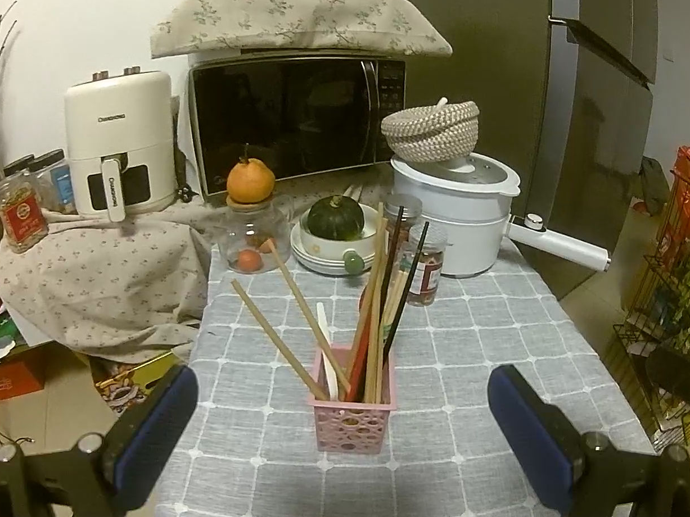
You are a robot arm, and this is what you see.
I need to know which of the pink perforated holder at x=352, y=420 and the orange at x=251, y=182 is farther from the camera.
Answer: the orange
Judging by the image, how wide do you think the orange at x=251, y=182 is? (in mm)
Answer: 80 millimetres
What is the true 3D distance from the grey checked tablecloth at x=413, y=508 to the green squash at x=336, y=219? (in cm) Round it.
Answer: 45 centimetres
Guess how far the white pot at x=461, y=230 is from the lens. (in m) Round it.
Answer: 0.53 metres
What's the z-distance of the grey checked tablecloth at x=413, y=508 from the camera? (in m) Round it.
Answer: 0.28 metres
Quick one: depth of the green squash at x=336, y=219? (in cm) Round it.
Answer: 58 centimetres
